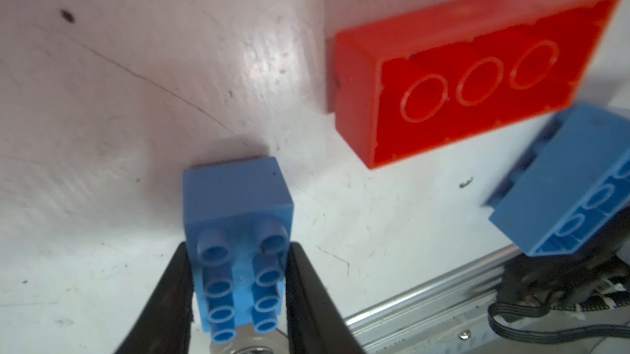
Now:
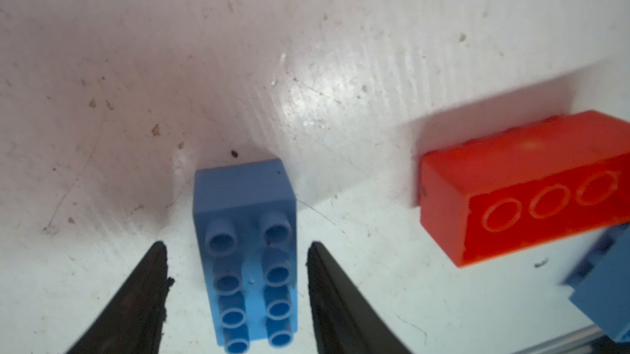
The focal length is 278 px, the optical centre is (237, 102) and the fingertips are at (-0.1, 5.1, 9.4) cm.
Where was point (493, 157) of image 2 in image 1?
[418, 21]
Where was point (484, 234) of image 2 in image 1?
[402, 125]
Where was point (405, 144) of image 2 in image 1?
[315, 20]
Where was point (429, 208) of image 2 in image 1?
[343, 104]
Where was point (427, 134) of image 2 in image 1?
[344, 6]
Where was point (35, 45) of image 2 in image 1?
out of view
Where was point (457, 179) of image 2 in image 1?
[369, 46]
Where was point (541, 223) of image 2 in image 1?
[468, 112]
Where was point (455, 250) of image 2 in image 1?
[367, 148]
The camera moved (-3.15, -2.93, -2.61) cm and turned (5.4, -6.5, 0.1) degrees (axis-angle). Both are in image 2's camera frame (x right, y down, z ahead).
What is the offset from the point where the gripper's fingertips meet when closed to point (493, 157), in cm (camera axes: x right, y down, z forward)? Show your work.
In image 1: (418, 21)
Lens distortion: small
With the camera's turn undone = (418, 21) rotated by (-5.4, 6.5, -0.1) degrees = (461, 43)
Parallax in y = 43 - 157 = -114 px
Pixels from centre = 43 - 102 = -59 px
Depth = (focal length · move down - pixels from centre · move ahead) / parallax = (278 · (-2.93) - (-59) · (-2.61)) / (-114) = (-814.54 - 153.99) / (-114) = -968.53 / (-114) = 8.5 cm
Right of the camera = (x - centre x) · depth / focal length = (493 - 237) · 8.5 / 278 = 7.8 cm
Down from the camera = (y - centre y) · depth / focal length = (157 - 102) · 8.5 / 278 = 1.7 cm
Offset = (right, down, depth) - fingertips = (7.8, 1.7, 8.5) - (-0.1, 5.1, 9.4) = (7.9, -3.4, -0.9) cm
Between the fingers? no
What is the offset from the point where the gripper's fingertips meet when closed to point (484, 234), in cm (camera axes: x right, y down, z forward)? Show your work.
In image 1: (402, 125)
Lens distortion: small, but non-square pixels can throw off triangulation
Estimated depth ≈ 9.6 cm
Right of the camera ≈ 8.5 cm
Down from the camera ≈ 4.3 cm
Offset = (right, down, depth) - fingertips = (8.5, 4.3, 9.6) - (-0.1, 5.1, 9.4) = (8.6, -0.8, 0.2) cm
Between the fingers? no
